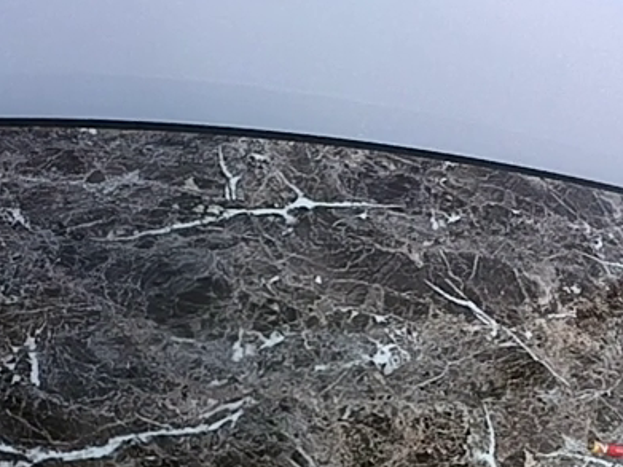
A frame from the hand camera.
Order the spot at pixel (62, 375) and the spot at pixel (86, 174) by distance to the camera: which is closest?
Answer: The spot at pixel (62, 375)
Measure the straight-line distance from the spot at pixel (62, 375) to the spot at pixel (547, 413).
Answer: 0.397 m
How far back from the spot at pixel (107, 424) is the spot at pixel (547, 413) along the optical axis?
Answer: 0.107 m
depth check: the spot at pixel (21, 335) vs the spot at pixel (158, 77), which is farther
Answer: The spot at pixel (158, 77)
